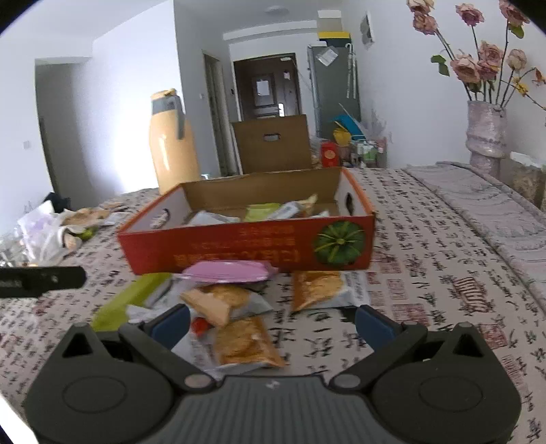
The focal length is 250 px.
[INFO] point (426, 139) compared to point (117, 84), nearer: point (426, 139)
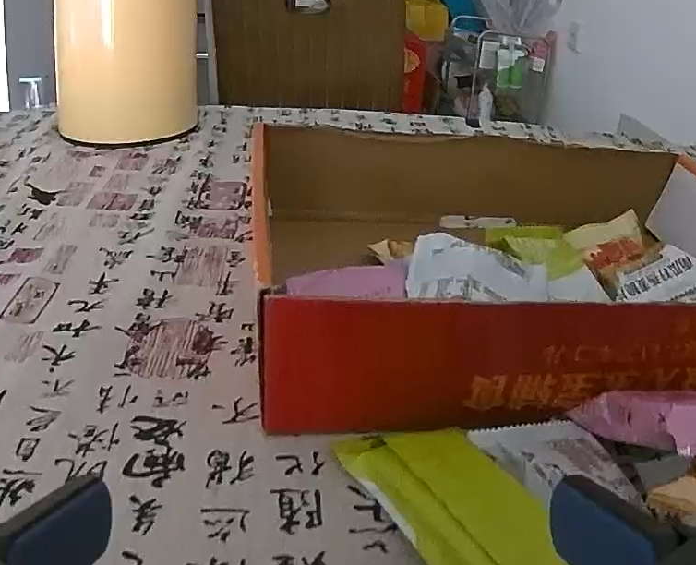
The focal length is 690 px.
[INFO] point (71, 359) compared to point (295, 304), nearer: point (295, 304)
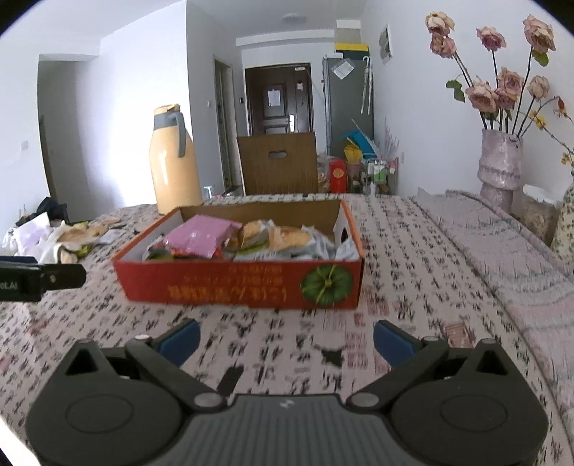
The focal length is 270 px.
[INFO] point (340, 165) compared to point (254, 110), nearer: point (340, 165)
